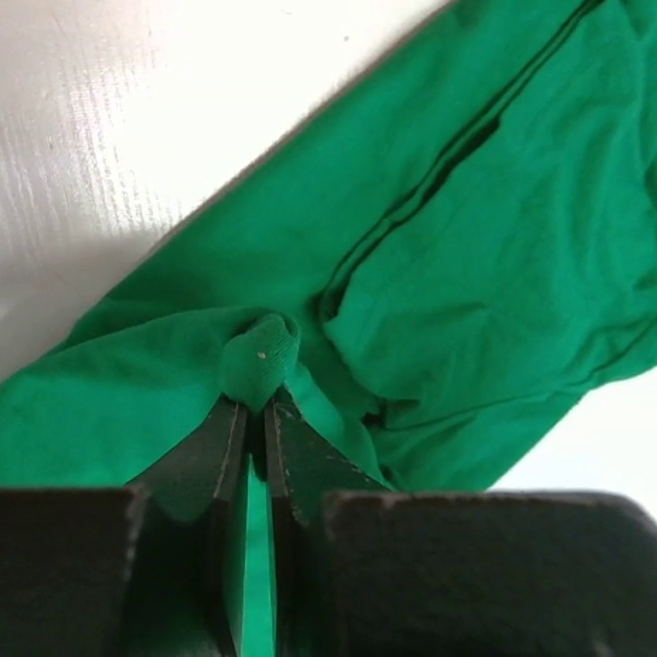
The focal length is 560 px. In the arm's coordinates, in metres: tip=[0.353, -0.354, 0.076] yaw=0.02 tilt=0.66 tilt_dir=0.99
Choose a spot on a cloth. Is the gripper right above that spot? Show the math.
Cloth: pixel (475, 245)
Spot straight below the gripper: (216, 347)
Error right in the picture ≈ 0.125 m
Error up in the picture ≈ 0.017 m
Picture right, in the arm's axes = (cos(yaw), sin(yaw)) = (cos(0.02), sin(0.02)) = (1.000, 0.020)
Picture up, in the arm's axes = (-sin(yaw), cos(yaw)) = (-0.020, 1.000)
Move = error right × picture right + error up × picture up = 0.125 × (1.000, 0.020) + 0.017 × (-0.020, 1.000) = (0.125, 0.019) m
Goal = tip + move = (0.353, -0.354) + (0.125, 0.019) = (0.478, -0.335) m
Distance to move = √(0.125² + 0.019²) = 0.126 m
Lined up (within 0.02 m)? 0.126 ≥ 0.02, so no
